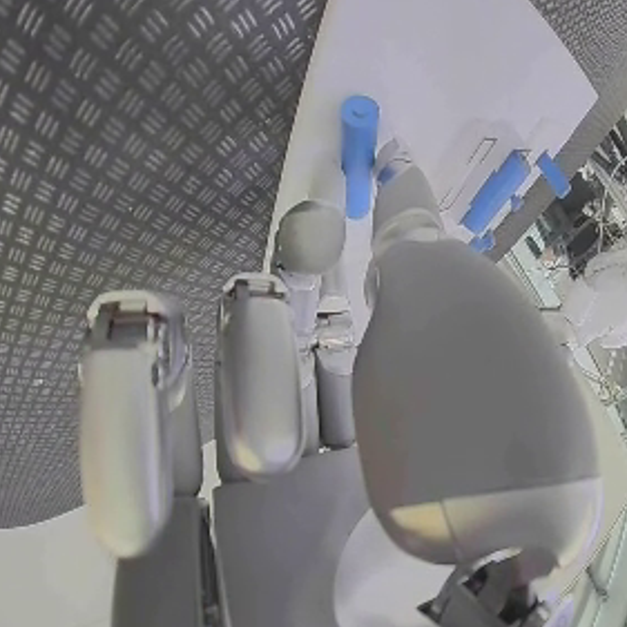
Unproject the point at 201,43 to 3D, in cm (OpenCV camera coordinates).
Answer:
(-3.4, -5.8, 6.8)

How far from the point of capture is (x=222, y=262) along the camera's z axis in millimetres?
148

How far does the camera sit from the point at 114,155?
0.259ft

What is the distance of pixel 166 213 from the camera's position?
107 mm

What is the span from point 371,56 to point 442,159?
0.096m

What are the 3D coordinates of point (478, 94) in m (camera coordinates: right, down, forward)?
(0.090, -0.097, 0.131)

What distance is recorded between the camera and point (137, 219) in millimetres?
102

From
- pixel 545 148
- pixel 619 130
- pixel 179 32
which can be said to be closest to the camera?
pixel 179 32

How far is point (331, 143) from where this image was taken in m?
0.117

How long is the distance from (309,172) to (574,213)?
2228mm

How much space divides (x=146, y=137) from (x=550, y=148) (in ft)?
1.215

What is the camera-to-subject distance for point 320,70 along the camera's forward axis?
8.9cm

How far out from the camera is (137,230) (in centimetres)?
10.6

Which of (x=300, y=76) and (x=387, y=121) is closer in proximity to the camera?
(x=300, y=76)

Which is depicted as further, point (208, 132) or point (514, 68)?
point (514, 68)

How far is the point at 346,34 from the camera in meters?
0.081

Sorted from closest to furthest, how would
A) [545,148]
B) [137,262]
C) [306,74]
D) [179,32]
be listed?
[179,32]
[306,74]
[137,262]
[545,148]

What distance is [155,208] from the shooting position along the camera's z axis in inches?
4.04

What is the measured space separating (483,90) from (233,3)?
0.455 feet

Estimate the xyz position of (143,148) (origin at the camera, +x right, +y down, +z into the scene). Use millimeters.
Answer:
(-56, -40, 83)

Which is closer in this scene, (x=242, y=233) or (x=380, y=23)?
(x=380, y=23)

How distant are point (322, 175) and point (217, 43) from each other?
0.225 feet

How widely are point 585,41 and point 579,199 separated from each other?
6.654 ft
